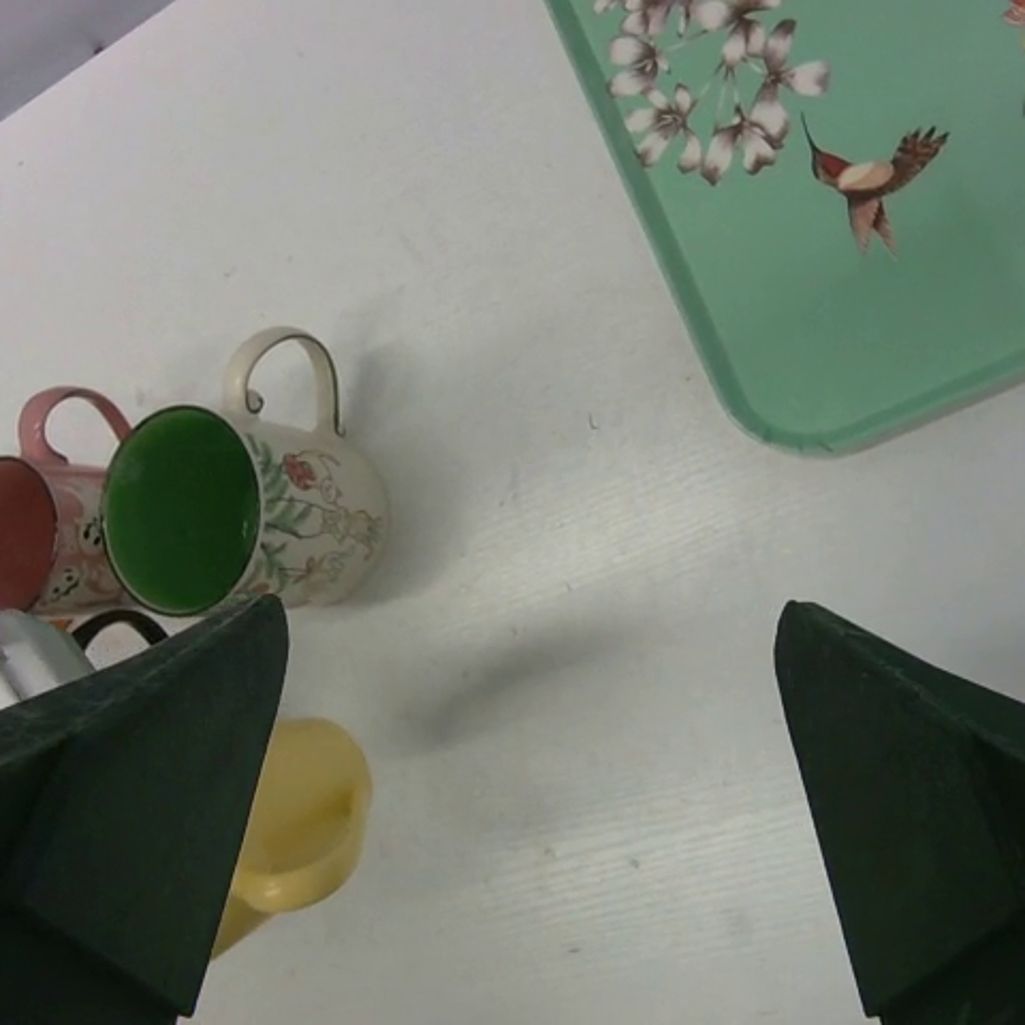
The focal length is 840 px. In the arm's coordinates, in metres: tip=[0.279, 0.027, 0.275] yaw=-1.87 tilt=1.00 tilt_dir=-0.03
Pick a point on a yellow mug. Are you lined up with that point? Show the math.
Yellow mug: pixel (306, 823)
Going straight down, the gripper lands at: (756, 591)
Offset right in the image ≈ -0.150 m
Offset up in the image ≈ -0.089 m
Image right, in the arm's axes = (cos(yaw), sin(yaw)) = (cos(-1.87), sin(-1.87)) = (-0.295, -0.956)
Image up, in the arm's axes = (-sin(yaw), cos(yaw)) = (0.956, -0.295)
Move = offset right × image right + offset up × image up = -0.150 × (-0.295, -0.956) + (-0.089) × (0.956, -0.295) = (-0.041, 0.170) m
Target = tip + move = (0.279, 0.027) + (-0.041, 0.170) = (0.238, 0.197) m
Distance to move = √((-0.041)² + 0.170²) = 0.175 m
Lined up (within 0.02 m)? 0.175 ≥ 0.02, so no
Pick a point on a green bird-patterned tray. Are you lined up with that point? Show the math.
Green bird-patterned tray: pixel (908, 201)
Going straight down, the gripper lands at: (756, 591)
Offset right in the image ≈ 0.073 m
Offset up in the image ≈ 0.180 m
Image right, in the arm's axes = (cos(yaw), sin(yaw)) = (cos(-1.87), sin(-1.87)) = (-0.295, -0.956)
Image up, in the arm's axes = (-sin(yaw), cos(yaw)) = (0.956, -0.295)
Move = offset right × image right + offset up × image up = 0.073 × (-0.295, -0.956) + 0.180 × (0.956, -0.295) = (0.151, -0.123) m
Target = tip + move = (0.279, 0.027) + (0.151, -0.123) = (0.430, -0.096) m
Distance to move = √(0.151² + (-0.123)²) = 0.195 m
Lined up (within 0.02 m)? 0.195 ≥ 0.02, so no
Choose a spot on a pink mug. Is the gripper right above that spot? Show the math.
Pink mug: pixel (26, 534)
Going straight down, the gripper lands at: (756, 591)
Offset right in the image ≈ -0.385 m
Offset up in the image ≈ 0.027 m
Image right, in the arm's axes = (cos(yaw), sin(yaw)) = (cos(-1.87), sin(-1.87)) = (-0.295, -0.956)
Image up, in the arm's axes = (-sin(yaw), cos(yaw)) = (0.956, -0.295)
Move = offset right × image right + offset up × image up = -0.385 × (-0.295, -0.956) + 0.027 × (0.956, -0.295) = (0.139, 0.360) m
Target = tip + move = (0.279, 0.027) + (0.139, 0.360) = (0.418, 0.387) m
Distance to move = √(0.139² + 0.360²) = 0.386 m
Lined up (within 0.02 m)? 0.386 ≥ 0.02, so no
